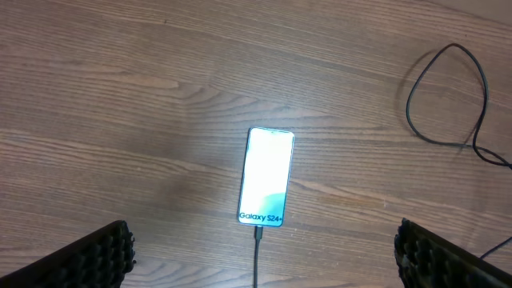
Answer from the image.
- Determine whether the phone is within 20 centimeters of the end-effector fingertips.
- nope
